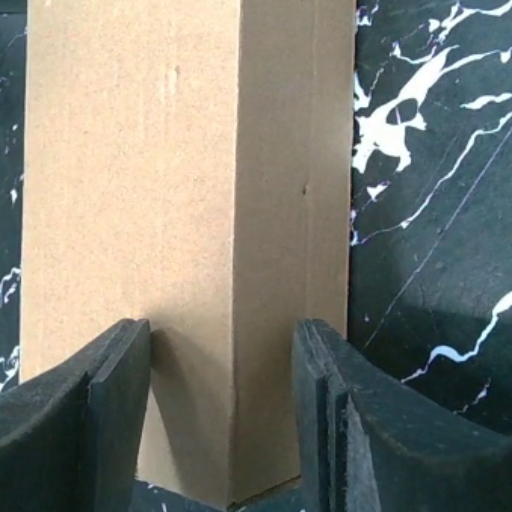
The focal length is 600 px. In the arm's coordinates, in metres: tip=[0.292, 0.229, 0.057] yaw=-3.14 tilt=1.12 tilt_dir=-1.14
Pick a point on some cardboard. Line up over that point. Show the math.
Cardboard: pixel (192, 62)
Where the gripper would land: (219, 330)
Gap right in the image ≈ 0.003 m
Gap up in the image ≈ 0.064 m
Image right, in the arm's axes = (cos(yaw), sin(yaw)) = (cos(-3.14), sin(-3.14)) = (-1.000, -0.002)
Image up, in the arm's axes = (-sin(yaw), cos(yaw)) = (0.002, -1.000)
Move = gap right · image right + gap up · image up = 0.003 · (-1.000, -0.002) + 0.064 · (0.002, -1.000) = (-0.003, -0.064) m
Target = tip + move = (0.292, 0.229) + (-0.003, -0.064) = (0.289, 0.165) m
Distance to move = √((-0.003)² + (-0.064)²) = 0.064 m
Lined up before the move (within 0.02 m)? 0.064 ≥ 0.02, so no
